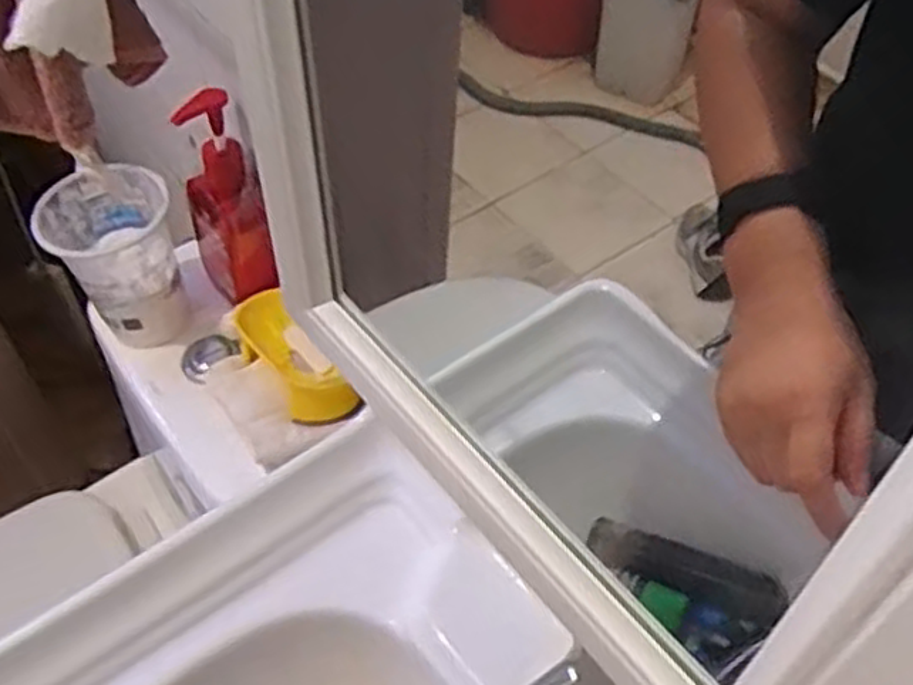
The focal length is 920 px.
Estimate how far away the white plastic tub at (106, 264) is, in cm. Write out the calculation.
Edge pixels: (127, 163), (127, 345)
True size ≈ 17.2 cm
Apparent size = 345 - 163 = 182 px
Depth = focal length * true size / apparent size = 920 * 17.2 / 182 = 86.9 cm
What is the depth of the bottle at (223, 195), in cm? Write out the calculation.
Edge pixels: (202, 89), (245, 299)
True size ≈ 20.0 cm
Apparent size = sqrt((245 - 202)^2 + (299 - 89)^2) = 214 px
Depth = focal length * true size / apparent size = 920 * 20.0 / 214 = 86.0 cm
